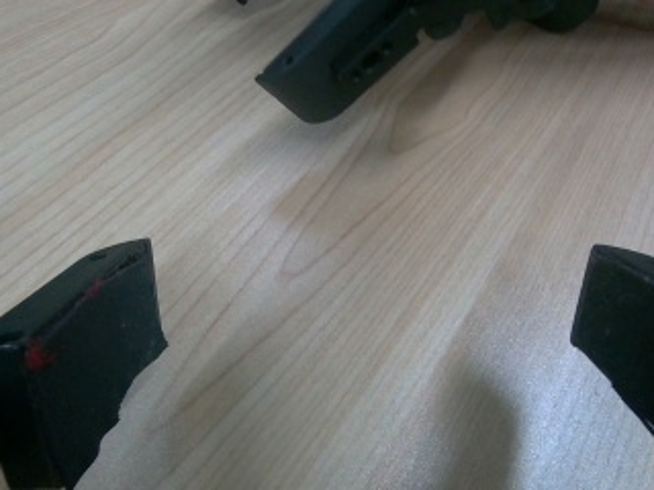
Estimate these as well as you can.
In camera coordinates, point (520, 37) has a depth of 18.8 centimeters.
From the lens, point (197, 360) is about 11.1 centimeters away.
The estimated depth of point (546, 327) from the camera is 11.9 centimeters.
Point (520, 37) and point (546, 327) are 13.2 centimeters apart.
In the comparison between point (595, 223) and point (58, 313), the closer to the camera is point (58, 313).
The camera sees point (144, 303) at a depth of 8.2 centimeters.
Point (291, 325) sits 11.7 centimeters from the camera.
